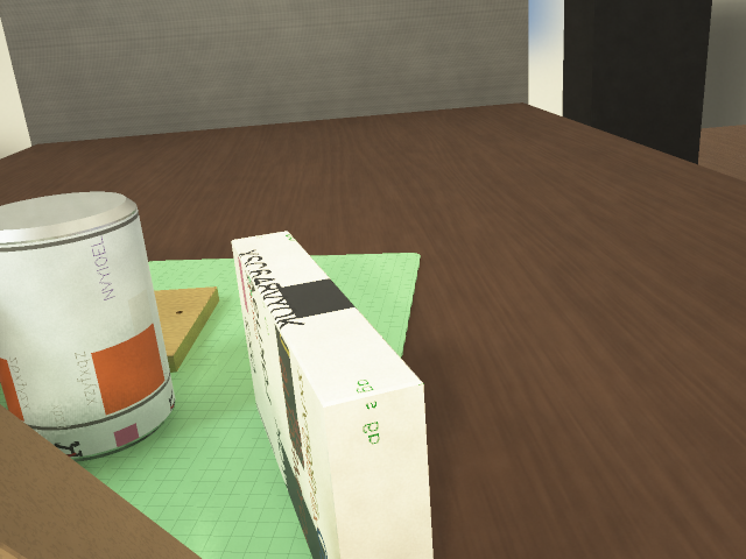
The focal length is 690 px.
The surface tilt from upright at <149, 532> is 30°.
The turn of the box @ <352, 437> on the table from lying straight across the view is 71°.
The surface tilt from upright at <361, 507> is 0°.
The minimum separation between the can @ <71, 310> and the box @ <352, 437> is 4.1cm.
